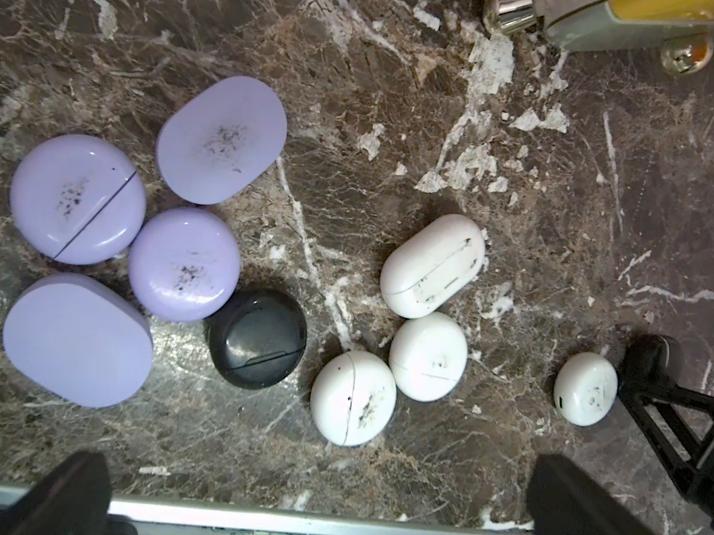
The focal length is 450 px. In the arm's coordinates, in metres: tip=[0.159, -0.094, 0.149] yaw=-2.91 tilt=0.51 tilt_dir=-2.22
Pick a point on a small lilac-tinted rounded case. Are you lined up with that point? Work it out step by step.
Small lilac-tinted rounded case: at (182, 261)
Spot straight below the gripper: (212, 303)
Error right in the picture ≈ -0.013 m
Error up in the picture ≈ 0.019 m
Picture right, in the arm's axes = (cos(yaw), sin(yaw)) = (cos(-2.91), sin(-2.91)) = (-0.973, -0.230)
Picture up, in the arm's axes = (-sin(yaw), cos(yaw)) = (0.230, -0.973)
Move = error right × picture right + error up × picture up = -0.013 × (-0.973, -0.230) + 0.019 × (0.230, -0.973) = (0.017, -0.015) m
Goal = tip + move = (0.159, -0.094) + (0.017, -0.015) = (0.176, -0.109) m
Distance to move = √(0.017² + (-0.015)²) = 0.023 m
Lined up (within 0.02 m)? 0.023 ≥ 0.02, so no
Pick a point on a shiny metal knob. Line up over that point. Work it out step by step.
Shiny metal knob: at (686, 51)
Spot straight below the gripper: (212, 303)
Error right in the picture ≈ 0.235 m
Error up in the picture ≈ 0.109 m
Picture right, in the arm's axes = (cos(yaw), sin(yaw)) = (cos(-2.91), sin(-2.91)) = (-0.973, -0.230)
Picture up, in the arm's axes = (-sin(yaw), cos(yaw)) = (0.230, -0.973)
Move = error right × picture right + error up × picture up = 0.235 × (-0.973, -0.230) + 0.109 × (0.230, -0.973) = (-0.204, -0.160) m
Goal = tip + move = (0.159, -0.094) + (-0.204, -0.160) = (-0.045, -0.254) m
Distance to move = √((-0.204)² + (-0.160)²) = 0.259 m
Already lined up (within 0.02 m)? 0.259 ≥ 0.02, so no
